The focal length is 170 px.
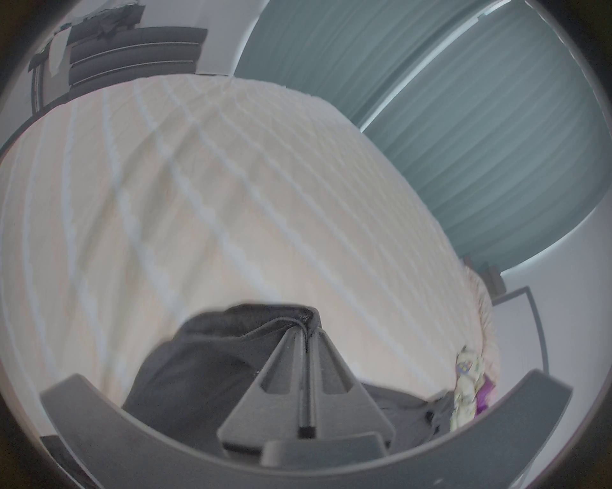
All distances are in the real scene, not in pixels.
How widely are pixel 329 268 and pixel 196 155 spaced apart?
0.248 m

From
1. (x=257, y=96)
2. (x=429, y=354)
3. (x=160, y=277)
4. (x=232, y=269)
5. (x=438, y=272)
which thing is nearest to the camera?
(x=160, y=277)

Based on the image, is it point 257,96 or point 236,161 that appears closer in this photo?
point 236,161

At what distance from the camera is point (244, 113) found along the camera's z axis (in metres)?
0.301

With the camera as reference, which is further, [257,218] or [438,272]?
[438,272]

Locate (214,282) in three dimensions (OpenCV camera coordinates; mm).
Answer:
(-87, 36, 143)

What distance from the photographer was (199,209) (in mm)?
164

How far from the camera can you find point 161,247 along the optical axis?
0.126 metres

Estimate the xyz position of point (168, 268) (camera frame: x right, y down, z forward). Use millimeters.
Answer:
(-126, 22, 124)

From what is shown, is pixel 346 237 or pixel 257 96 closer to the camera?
pixel 346 237

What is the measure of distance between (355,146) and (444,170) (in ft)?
2.929

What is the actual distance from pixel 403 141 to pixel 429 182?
0.370m

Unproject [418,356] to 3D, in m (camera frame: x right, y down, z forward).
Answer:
(0.225, 0.222, 0.248)

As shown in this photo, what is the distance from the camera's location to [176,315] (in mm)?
112

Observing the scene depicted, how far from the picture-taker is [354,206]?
34.2 cm

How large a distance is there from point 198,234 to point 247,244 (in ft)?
0.178

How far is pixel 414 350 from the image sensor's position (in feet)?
0.814

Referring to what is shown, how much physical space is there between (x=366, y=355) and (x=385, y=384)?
0.066m

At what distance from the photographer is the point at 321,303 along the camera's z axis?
0.641 feet

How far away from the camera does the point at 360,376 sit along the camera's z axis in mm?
172

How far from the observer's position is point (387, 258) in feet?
1.064

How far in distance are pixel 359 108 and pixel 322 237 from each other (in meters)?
1.312

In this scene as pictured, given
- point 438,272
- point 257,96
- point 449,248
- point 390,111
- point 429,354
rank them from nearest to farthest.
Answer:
point 429,354, point 257,96, point 438,272, point 449,248, point 390,111
